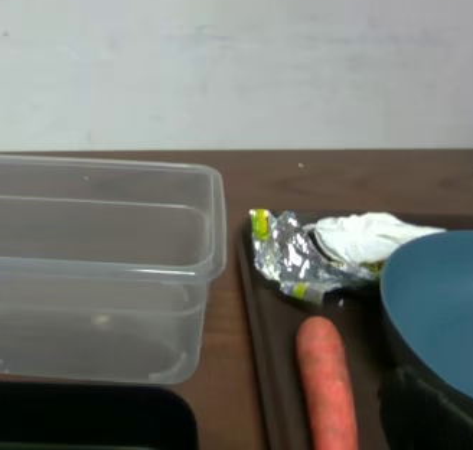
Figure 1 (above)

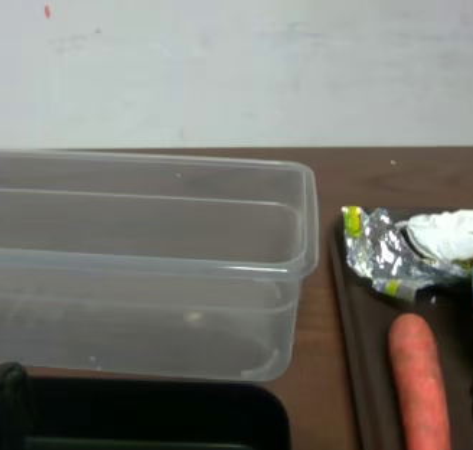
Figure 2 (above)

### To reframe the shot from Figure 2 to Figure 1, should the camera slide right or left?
Right

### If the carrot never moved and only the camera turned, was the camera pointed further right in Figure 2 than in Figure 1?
No

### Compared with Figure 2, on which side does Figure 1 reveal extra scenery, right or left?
Right

